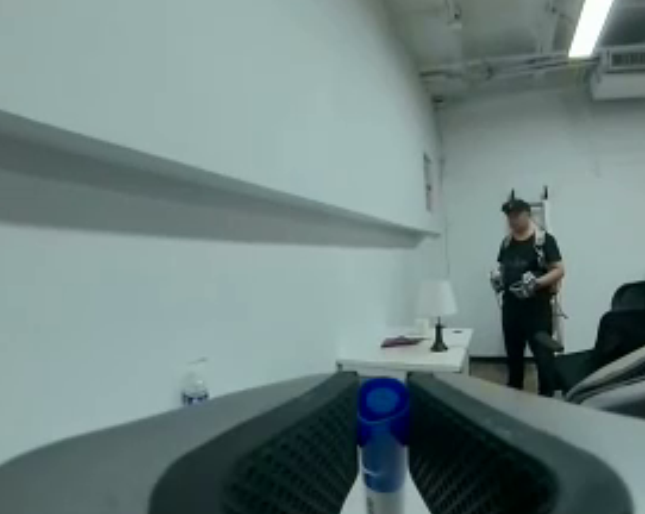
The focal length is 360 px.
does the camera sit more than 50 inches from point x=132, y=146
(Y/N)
N

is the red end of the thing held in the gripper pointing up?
it's pointing up, but it's blue, not red

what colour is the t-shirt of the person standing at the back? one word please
black

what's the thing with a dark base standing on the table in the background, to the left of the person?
it's a small table lamp.

